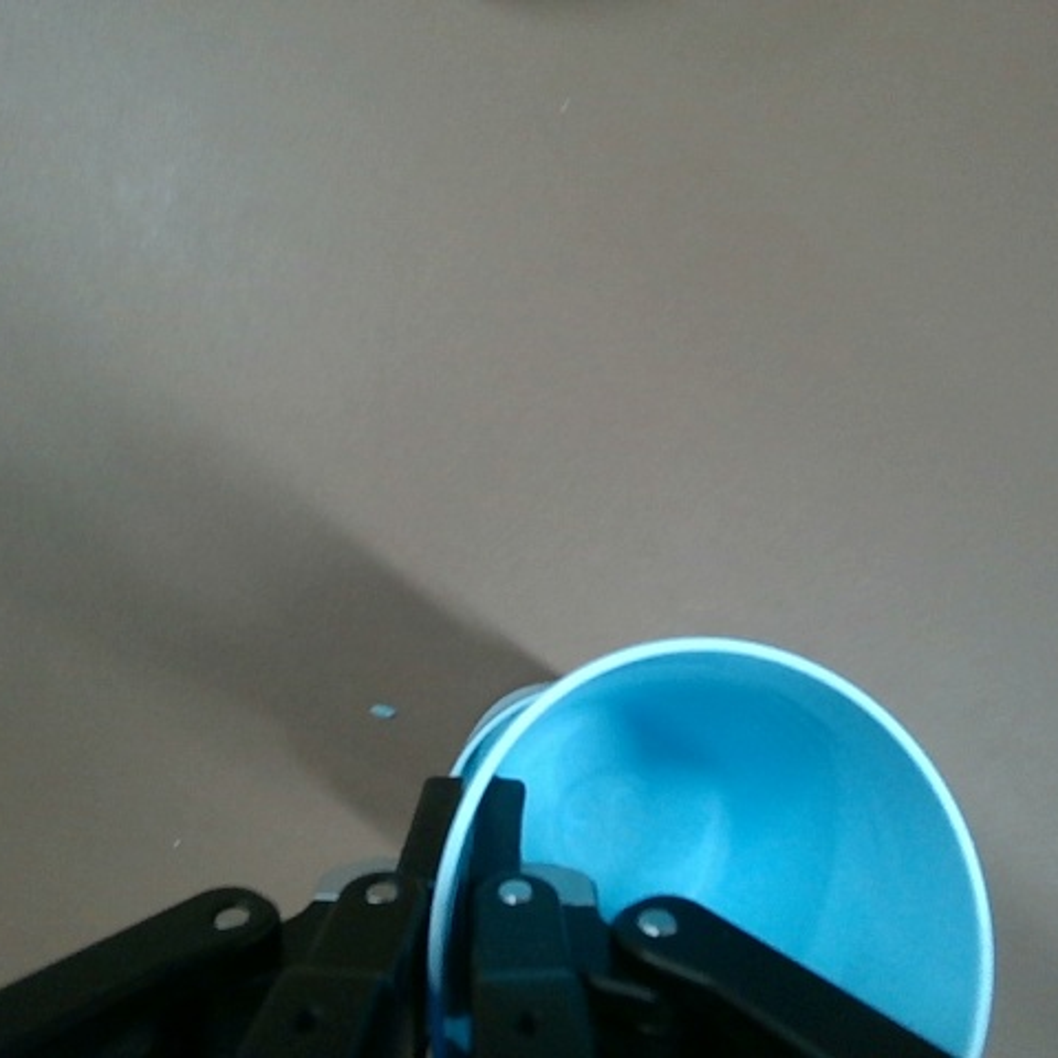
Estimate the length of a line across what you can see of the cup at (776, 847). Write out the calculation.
Real size ≈ 8.7 cm
Edges: (446, 847), (973, 847)
Size in the image = 973 - 446 = 527 px
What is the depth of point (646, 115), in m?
0.308
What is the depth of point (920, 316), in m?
0.314
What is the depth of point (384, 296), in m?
0.295
